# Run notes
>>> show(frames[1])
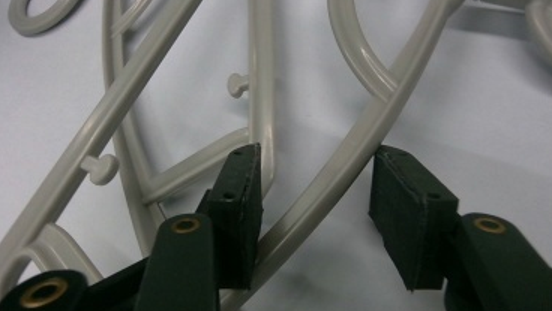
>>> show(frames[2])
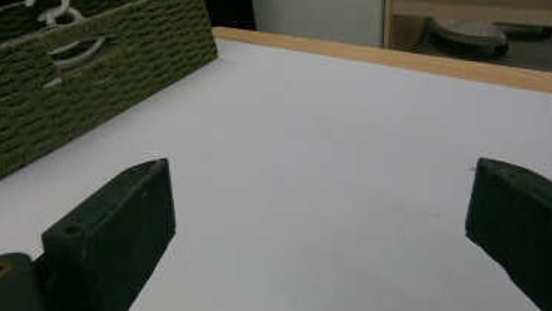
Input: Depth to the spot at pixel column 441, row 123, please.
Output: 32.6 cm
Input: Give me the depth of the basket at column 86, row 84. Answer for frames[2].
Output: 40.5 cm
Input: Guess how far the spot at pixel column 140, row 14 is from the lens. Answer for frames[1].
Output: 18.3 cm
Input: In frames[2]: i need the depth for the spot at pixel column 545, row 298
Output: 7.0 cm
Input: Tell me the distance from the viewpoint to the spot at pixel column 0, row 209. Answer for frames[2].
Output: 33.2 cm
